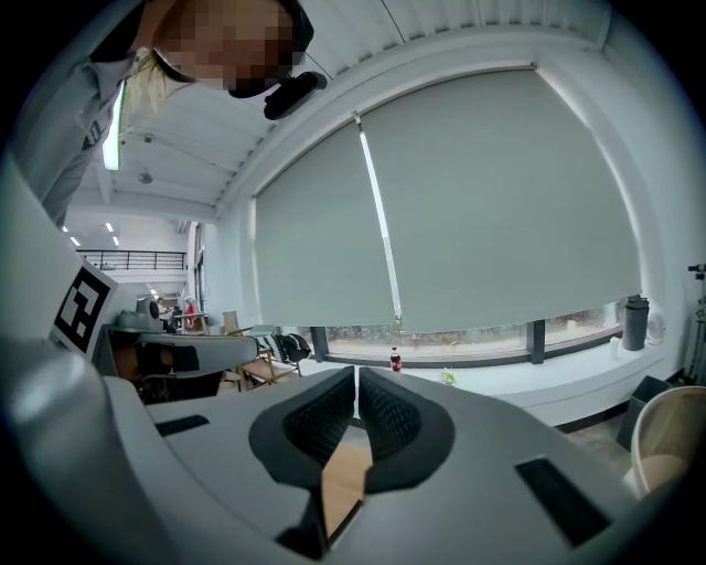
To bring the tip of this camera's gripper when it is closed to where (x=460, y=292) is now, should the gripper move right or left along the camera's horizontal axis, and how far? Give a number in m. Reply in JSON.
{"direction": "right", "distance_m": 0.624}

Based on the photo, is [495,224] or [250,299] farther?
[250,299]

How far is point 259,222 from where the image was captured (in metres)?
1.990

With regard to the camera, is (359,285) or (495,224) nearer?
(495,224)

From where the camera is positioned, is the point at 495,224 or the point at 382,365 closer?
the point at 495,224

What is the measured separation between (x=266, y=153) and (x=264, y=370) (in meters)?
2.402

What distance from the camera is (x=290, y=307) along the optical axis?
1666 millimetres

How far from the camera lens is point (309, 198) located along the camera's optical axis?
149.5 cm

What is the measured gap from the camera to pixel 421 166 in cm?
96.3

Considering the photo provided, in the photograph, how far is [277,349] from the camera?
1133 millimetres

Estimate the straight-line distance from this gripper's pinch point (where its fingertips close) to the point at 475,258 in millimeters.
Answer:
1039

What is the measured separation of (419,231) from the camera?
100.6cm

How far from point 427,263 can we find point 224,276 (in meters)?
2.880

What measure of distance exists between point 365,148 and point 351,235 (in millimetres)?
785

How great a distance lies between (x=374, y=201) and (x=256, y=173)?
182.9 centimetres

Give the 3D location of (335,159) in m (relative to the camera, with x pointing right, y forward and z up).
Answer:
(-0.192, 1.329, 1.162)

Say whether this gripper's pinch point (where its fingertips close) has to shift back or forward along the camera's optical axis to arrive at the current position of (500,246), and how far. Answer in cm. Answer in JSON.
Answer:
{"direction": "forward", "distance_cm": 66.0}

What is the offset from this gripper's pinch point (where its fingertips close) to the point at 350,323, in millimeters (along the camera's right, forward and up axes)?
(-43, 1186, -260)

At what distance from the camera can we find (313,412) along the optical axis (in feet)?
0.212

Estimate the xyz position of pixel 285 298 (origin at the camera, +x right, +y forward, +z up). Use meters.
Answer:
(-0.769, 1.707, -0.153)

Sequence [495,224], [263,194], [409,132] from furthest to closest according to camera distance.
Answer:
[263,194]
[409,132]
[495,224]

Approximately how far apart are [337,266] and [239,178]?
208.1 centimetres

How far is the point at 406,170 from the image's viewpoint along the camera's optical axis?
102.1cm

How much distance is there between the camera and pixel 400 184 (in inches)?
41.25

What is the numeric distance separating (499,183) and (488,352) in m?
1.100

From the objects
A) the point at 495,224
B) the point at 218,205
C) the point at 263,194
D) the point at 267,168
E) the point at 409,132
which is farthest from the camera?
the point at 218,205

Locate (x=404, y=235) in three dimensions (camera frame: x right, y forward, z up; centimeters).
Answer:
(31.7, 105.7, 32.4)
